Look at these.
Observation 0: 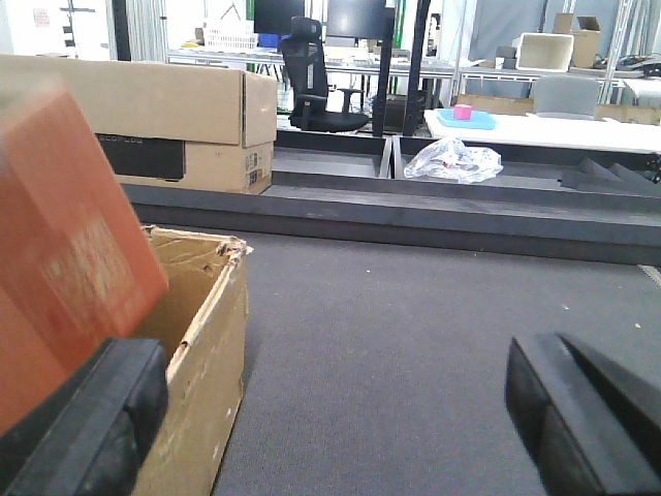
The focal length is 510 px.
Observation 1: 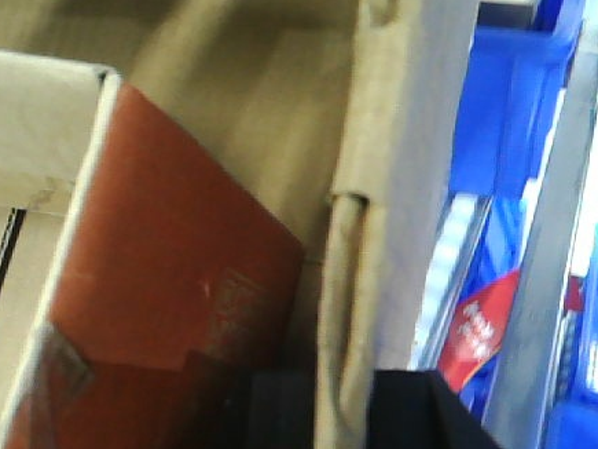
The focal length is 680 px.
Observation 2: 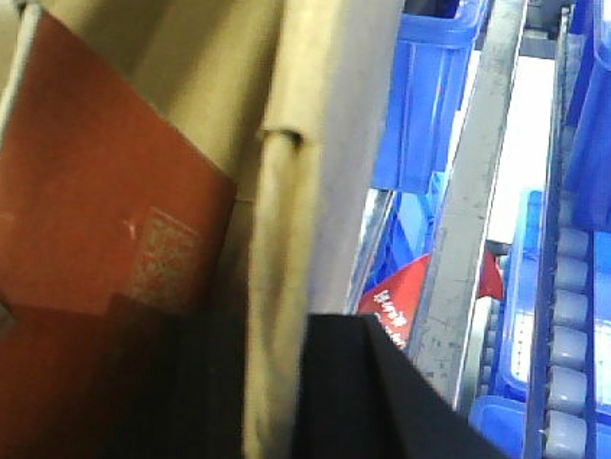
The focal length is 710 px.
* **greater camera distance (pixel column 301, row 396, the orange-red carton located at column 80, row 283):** the orange-red carton located at column 80, row 283
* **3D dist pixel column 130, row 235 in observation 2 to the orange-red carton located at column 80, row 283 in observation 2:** 2.1cm
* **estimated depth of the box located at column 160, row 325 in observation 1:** 12.9cm
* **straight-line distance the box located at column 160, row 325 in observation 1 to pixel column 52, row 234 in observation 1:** 19.1cm
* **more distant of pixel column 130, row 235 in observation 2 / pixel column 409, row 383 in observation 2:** pixel column 130, row 235 in observation 2
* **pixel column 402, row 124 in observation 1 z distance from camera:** 9.6cm
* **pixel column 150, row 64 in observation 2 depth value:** 29.2cm
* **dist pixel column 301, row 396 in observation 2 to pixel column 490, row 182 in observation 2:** 54.2cm
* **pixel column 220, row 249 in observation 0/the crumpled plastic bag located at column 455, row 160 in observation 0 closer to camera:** pixel column 220, row 249 in observation 0
